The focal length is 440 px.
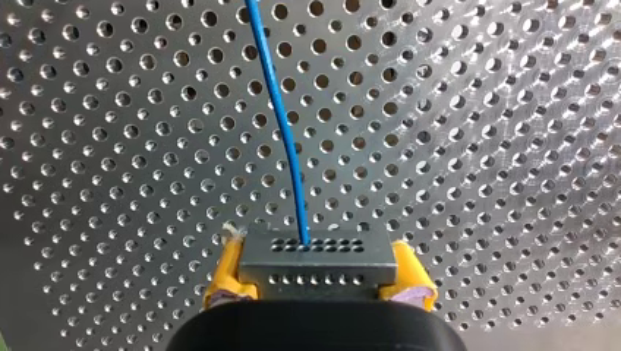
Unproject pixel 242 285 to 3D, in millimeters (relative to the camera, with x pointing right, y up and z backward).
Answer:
(-20, -28, -126)

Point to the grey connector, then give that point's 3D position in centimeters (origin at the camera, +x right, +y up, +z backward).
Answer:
[315, 256], at (0.1, -2.0, -12.6)

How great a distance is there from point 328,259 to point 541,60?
8.14 inches

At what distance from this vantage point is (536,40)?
253 millimetres

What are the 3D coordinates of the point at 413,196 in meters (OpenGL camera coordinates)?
(0.067, -0.006, -0.290)

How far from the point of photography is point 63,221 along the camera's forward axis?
0.30m

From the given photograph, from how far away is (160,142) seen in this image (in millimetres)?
278

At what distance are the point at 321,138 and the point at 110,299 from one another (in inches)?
7.72

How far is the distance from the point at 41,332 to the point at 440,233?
306mm

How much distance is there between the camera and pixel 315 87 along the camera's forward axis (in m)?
0.26

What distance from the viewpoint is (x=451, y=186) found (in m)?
0.29

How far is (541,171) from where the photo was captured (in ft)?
0.93

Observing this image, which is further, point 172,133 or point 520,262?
point 520,262

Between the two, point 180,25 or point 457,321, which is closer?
point 180,25

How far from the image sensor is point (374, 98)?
0.27 meters

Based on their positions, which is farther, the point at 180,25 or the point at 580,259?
the point at 580,259

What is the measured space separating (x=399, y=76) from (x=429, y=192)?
79mm

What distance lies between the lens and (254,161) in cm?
28.2
